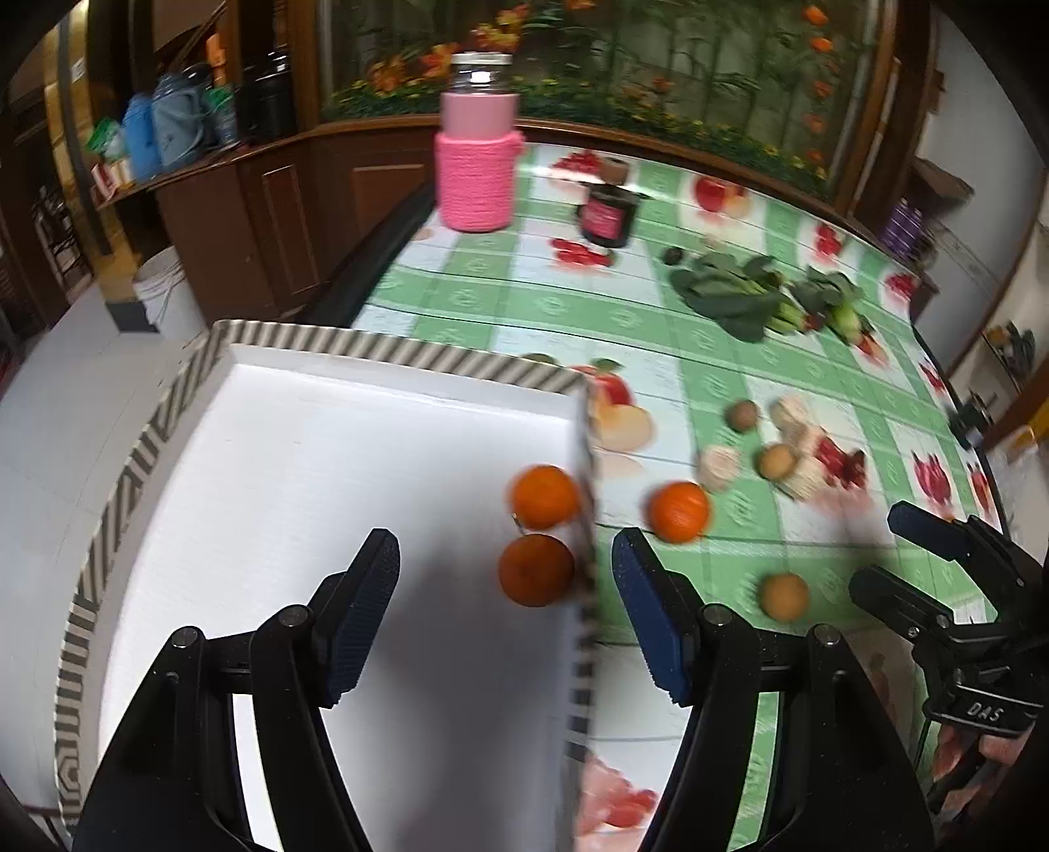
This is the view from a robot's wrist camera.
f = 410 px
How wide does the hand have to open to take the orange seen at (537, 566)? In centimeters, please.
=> 3.0 cm
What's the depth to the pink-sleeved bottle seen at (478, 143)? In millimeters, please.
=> 290 mm
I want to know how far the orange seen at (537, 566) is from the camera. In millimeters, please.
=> 152 mm
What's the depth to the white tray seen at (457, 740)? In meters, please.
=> 0.124 m
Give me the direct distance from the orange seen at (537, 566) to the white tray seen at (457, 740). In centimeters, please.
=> 8.1 cm
